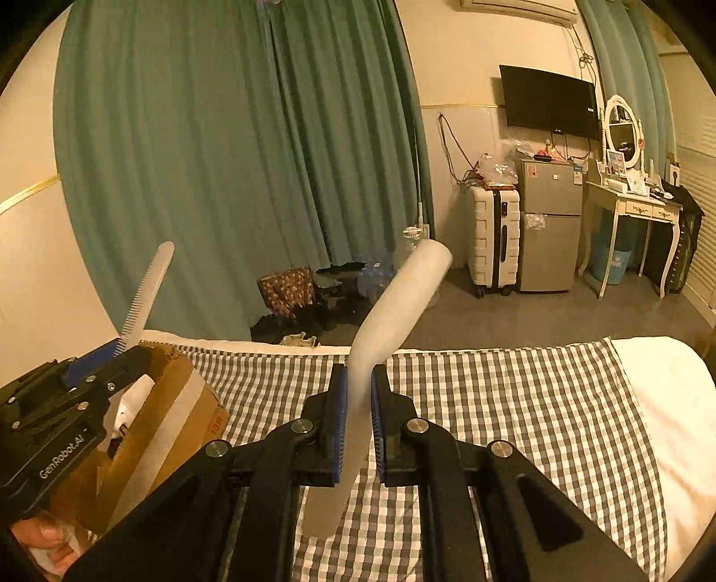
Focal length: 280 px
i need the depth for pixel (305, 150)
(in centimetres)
172.8
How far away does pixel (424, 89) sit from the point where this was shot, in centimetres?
133.2
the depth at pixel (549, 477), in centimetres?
20.5
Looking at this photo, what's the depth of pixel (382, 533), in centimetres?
20.9
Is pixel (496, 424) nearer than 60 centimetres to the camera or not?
yep
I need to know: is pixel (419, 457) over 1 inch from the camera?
yep
